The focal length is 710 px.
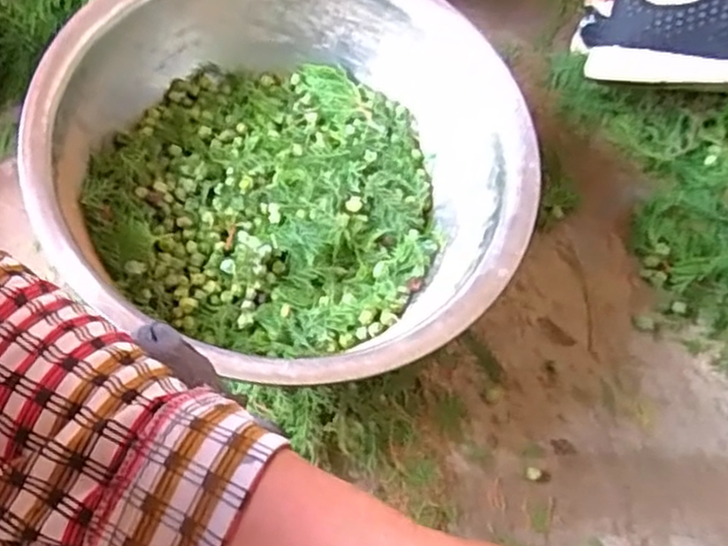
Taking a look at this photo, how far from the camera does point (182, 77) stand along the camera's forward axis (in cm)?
77.4

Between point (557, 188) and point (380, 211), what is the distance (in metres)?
0.21

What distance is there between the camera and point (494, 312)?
2.565 feet

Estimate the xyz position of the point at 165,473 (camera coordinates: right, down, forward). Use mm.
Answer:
(-57, 57, 190)

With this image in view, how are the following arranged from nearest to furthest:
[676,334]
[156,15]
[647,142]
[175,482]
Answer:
[175,482], [156,15], [676,334], [647,142]

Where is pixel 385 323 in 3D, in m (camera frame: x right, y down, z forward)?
(0.012, 0.049, 0.693)

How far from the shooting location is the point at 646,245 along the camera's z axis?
2.725 feet

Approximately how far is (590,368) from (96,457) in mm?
656

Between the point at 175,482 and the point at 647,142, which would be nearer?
the point at 175,482

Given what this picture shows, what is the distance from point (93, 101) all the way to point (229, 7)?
0.598 feet

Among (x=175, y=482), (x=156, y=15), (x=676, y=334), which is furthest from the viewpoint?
(x=676, y=334)

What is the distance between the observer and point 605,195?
862mm

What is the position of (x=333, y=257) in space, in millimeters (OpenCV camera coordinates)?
(-38, -15, 716)

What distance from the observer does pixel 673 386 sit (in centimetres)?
78.9

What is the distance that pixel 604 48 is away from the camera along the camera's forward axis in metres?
0.82

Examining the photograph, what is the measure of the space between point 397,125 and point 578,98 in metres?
0.24

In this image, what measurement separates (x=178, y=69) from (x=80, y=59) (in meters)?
0.17

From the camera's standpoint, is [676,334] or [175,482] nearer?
[175,482]

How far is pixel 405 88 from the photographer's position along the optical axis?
0.80 m

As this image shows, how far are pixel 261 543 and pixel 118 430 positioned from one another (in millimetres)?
55

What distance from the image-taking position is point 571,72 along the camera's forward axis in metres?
0.91

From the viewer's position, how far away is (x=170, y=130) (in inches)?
29.35
